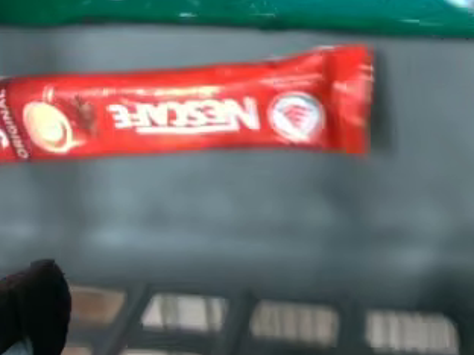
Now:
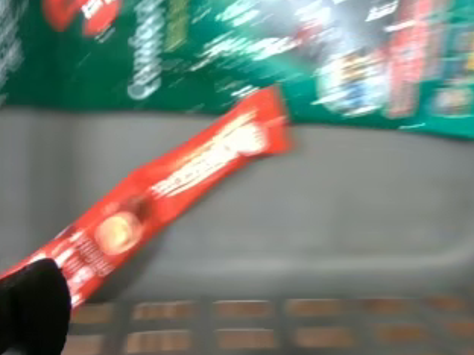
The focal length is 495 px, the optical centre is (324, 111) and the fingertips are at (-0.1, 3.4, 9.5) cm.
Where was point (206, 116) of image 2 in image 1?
[226, 26]
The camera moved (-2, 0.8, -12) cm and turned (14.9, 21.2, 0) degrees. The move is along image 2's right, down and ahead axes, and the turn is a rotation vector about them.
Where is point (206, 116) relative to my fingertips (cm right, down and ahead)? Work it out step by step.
Match in image 1: (226, 26)
Lens distortion: small
Without the rotation = (226, 26) rotated by (-14.9, -21.2, 0) degrees = (12, 154)
Disparity in x = 12 − 206 = -194 px
Pixels from centre = 12 − 324 = -312 px
Depth = (focal length × move right − pixels from centre × move ahead) ÷ disparity = (495 × (-2) − (-312) × (-12)) ÷ (-194) = (-990 − 3744) ÷ (-194) = -4734 ÷ (-194) = 24.4 cm
Right of the camera = (x − centre x) × depth ÷ focal length = (206 − 324) × 24.4 ÷ 495 = -5.8 cm
Down from the camera = (y − centre y) × depth ÷ focal length = (116 − 111) × 24.4 ÷ 495 = 0.2 cm
From the fingertips = (right, down, depth) − fingertips = (-5.8, 0.2, 24.4) − (-0.1, 3.4, 9.5) = (-5.7, -3.2, 14.9) cm
If I closed now, would that point be between the fingertips? no
